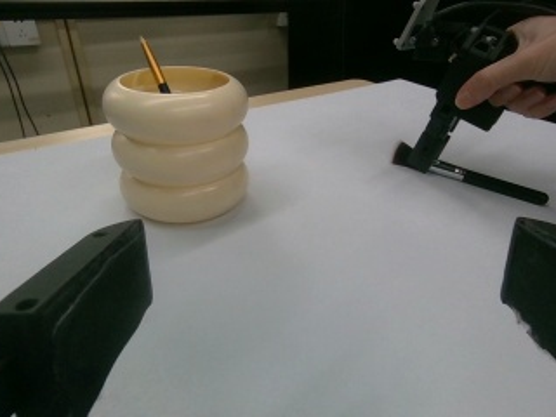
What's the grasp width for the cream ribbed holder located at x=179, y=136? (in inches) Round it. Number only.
4

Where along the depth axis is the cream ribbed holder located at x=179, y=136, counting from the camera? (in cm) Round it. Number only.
25

